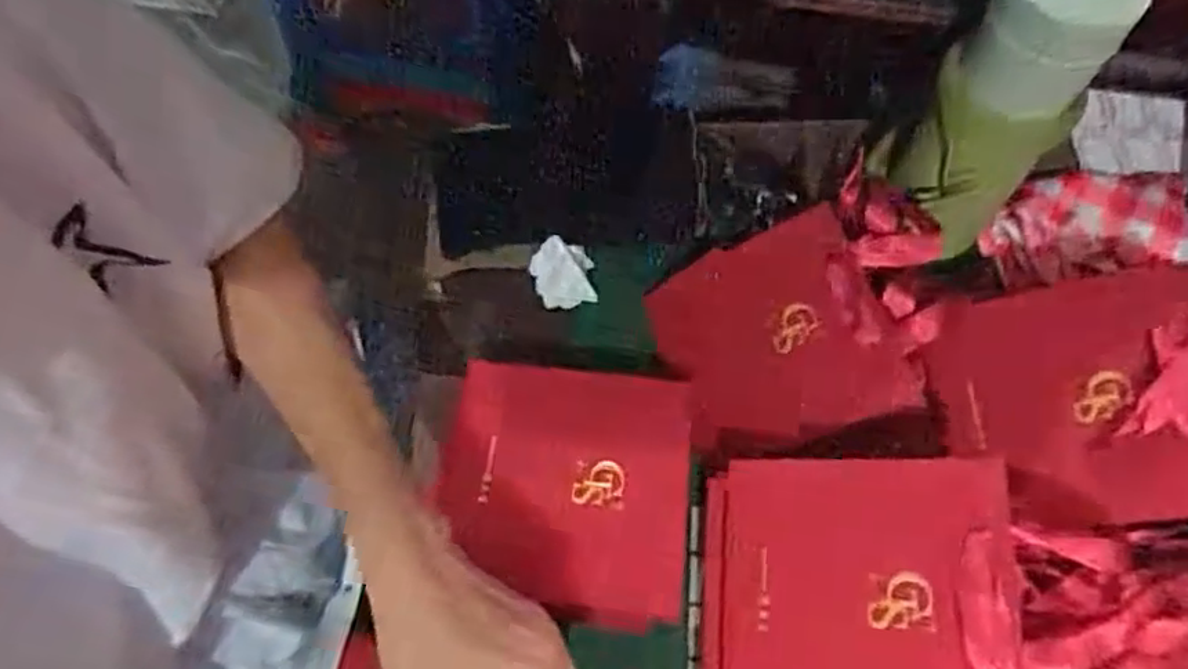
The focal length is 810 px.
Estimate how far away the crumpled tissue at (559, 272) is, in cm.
57.7
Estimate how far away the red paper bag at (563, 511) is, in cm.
48.3
